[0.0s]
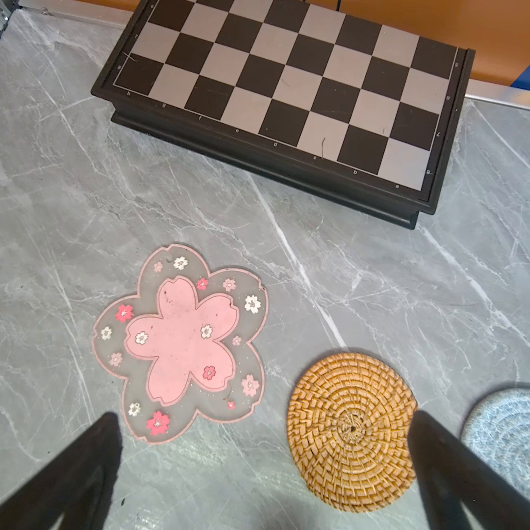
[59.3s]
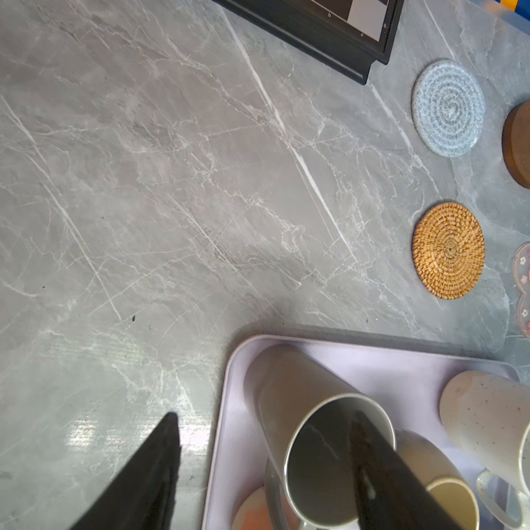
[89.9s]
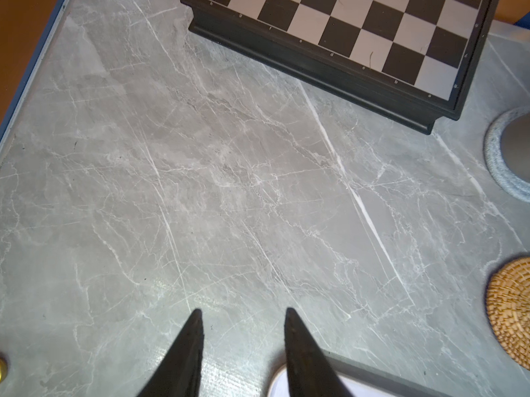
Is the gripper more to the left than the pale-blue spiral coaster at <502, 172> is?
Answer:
Yep.
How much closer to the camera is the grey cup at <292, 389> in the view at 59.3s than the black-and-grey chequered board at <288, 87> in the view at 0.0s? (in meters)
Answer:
0.052 m.
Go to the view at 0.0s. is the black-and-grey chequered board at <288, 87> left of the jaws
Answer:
Nope.
